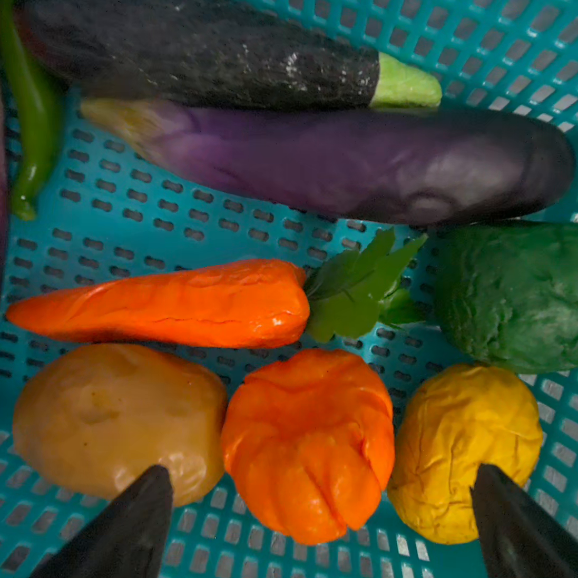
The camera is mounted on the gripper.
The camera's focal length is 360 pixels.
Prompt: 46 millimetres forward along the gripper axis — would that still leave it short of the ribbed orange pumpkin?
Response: No

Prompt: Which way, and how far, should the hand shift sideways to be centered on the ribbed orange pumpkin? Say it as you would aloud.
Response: Left three millimetres

